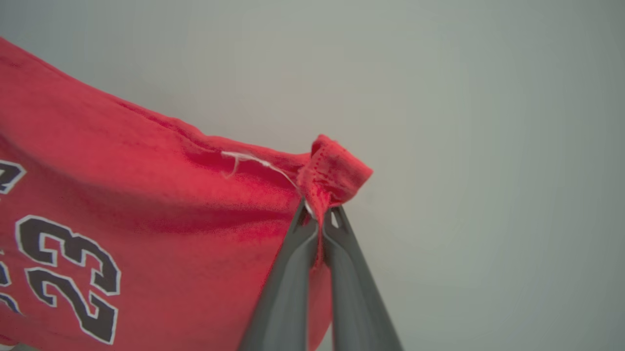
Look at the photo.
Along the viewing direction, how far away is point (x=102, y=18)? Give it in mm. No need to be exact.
243

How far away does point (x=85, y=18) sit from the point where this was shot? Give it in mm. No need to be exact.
244

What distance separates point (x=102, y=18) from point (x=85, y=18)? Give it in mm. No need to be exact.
21

